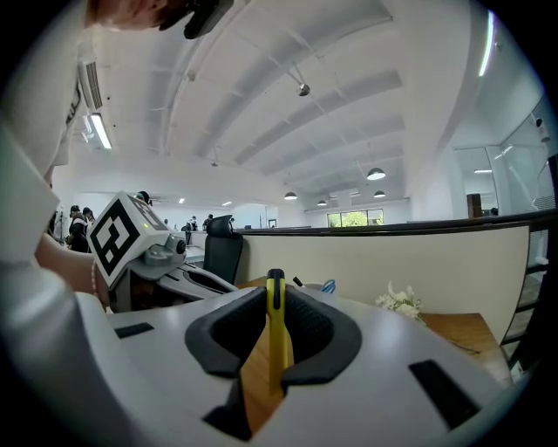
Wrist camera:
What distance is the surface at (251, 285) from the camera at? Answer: About 65.1 cm
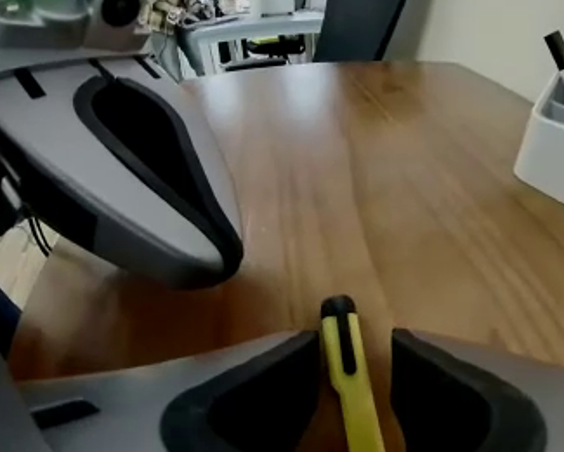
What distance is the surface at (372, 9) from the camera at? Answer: About 56.8 cm
